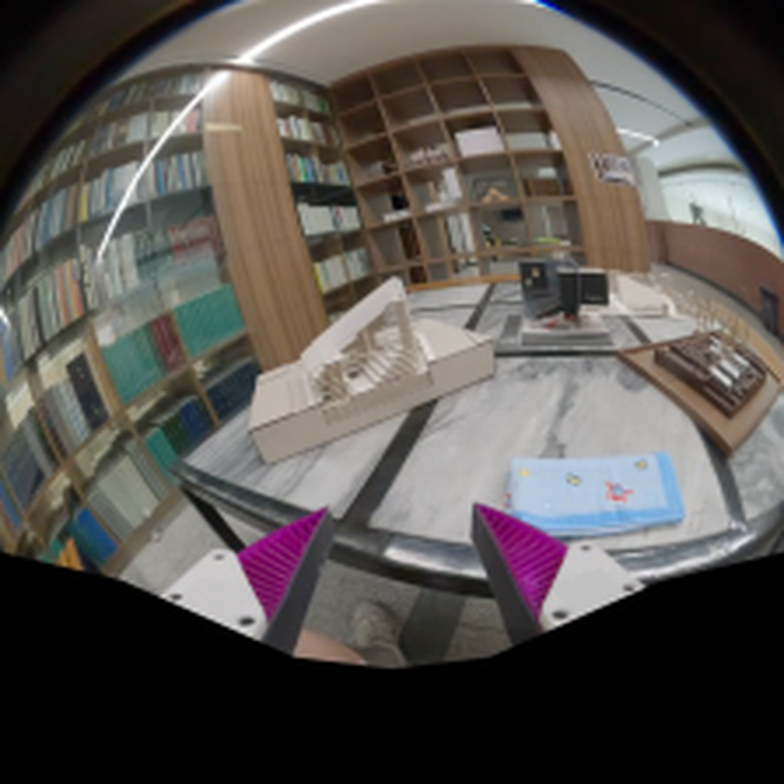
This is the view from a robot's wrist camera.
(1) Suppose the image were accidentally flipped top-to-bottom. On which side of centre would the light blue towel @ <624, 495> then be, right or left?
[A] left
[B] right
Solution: B
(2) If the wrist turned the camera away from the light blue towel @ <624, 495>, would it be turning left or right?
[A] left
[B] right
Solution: A
